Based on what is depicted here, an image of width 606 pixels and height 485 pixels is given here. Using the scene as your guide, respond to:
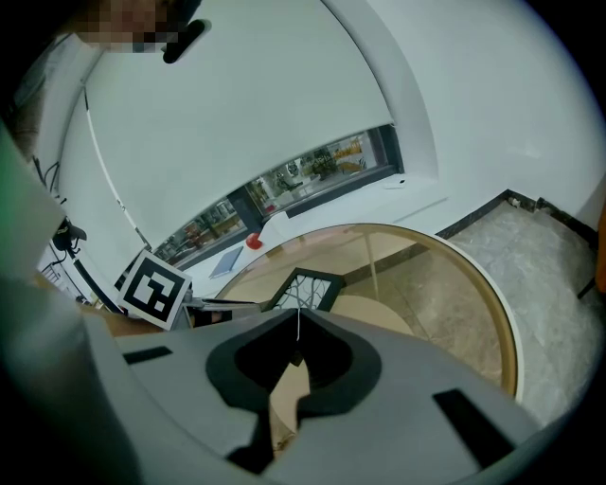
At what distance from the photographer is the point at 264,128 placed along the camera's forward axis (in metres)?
0.50

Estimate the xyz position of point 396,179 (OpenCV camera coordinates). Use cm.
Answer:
(49.0, -32.2, 64.1)

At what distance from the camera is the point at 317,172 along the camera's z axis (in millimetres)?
1213

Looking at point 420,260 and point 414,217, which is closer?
point 420,260

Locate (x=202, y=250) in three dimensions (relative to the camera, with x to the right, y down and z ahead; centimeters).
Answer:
(-75.8, 7.3, 94.8)

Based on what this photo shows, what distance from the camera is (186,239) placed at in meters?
1.15

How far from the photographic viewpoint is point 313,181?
118.2 cm

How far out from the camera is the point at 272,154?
0.56 metres

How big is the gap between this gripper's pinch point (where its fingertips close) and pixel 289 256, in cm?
34.7

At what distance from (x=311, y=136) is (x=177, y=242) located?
151.1 centimetres

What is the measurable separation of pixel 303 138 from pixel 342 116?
0.20 metres

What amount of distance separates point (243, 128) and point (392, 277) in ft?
2.46

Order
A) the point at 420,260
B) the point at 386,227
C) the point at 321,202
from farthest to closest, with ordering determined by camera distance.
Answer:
the point at 321,202 > the point at 386,227 > the point at 420,260

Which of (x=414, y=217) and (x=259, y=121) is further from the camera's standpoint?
(x=414, y=217)

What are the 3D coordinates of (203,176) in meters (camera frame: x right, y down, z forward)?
(-0.479, -0.308, 0.573)

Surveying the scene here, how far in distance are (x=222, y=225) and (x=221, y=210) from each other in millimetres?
124

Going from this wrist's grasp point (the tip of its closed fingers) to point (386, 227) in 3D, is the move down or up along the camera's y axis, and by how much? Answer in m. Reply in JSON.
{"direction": "up", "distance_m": 0.083}

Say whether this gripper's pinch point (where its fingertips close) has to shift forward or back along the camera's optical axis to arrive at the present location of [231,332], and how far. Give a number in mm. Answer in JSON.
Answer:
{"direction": "back", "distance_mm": 45}

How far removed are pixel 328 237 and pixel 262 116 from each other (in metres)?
0.57

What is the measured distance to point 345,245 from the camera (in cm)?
39.8

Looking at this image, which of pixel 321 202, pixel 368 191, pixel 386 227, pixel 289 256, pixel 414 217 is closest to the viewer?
pixel 386 227

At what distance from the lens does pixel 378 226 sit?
0.32 m

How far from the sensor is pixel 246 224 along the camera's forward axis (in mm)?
770

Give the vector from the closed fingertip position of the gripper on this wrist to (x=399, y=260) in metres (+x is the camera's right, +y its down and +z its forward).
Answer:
(0.226, -0.007, 0.183)

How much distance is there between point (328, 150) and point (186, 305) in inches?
53.97

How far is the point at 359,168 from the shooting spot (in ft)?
3.86
